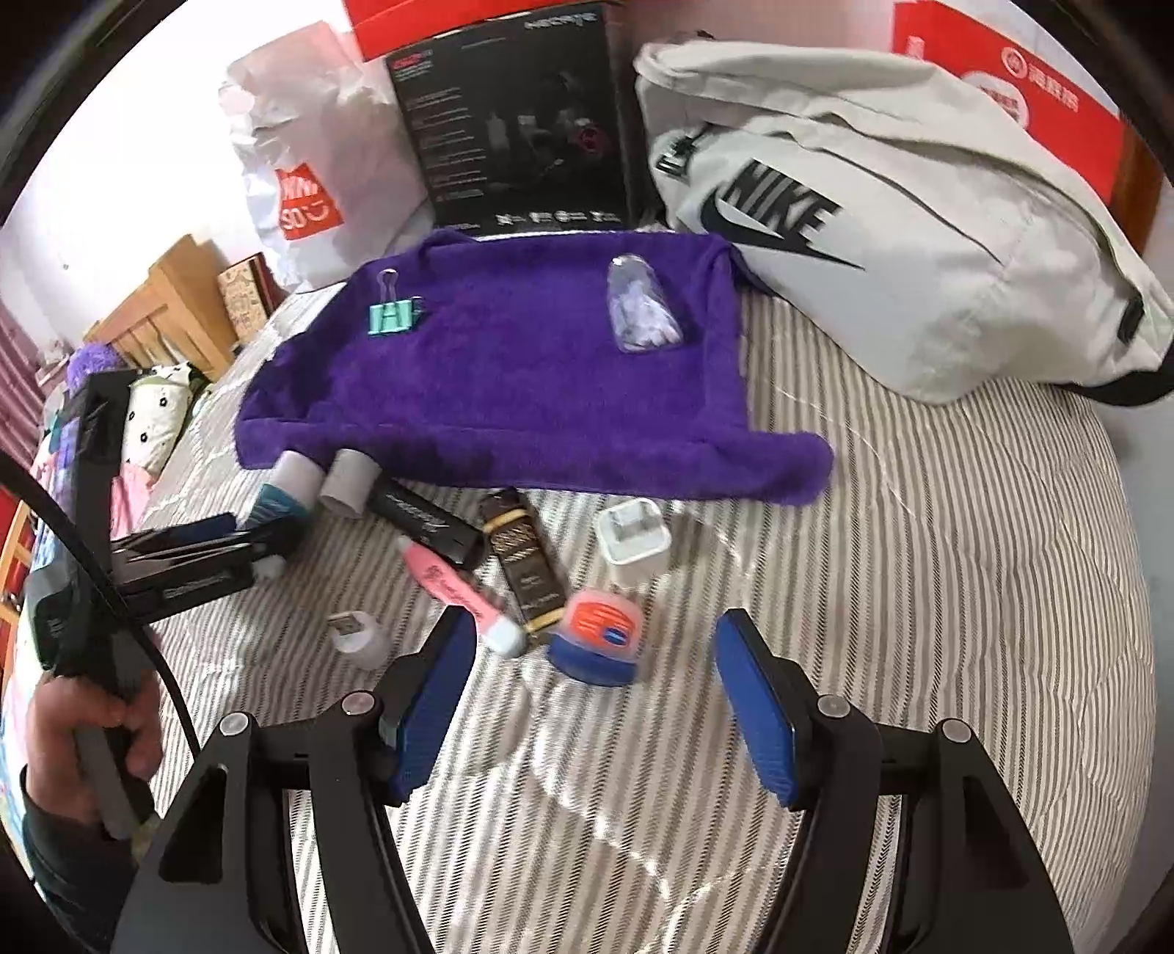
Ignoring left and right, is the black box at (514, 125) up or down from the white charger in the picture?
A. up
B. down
A
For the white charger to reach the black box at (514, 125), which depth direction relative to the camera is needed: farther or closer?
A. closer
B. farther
B
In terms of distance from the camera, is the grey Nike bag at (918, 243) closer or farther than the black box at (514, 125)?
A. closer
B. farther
A
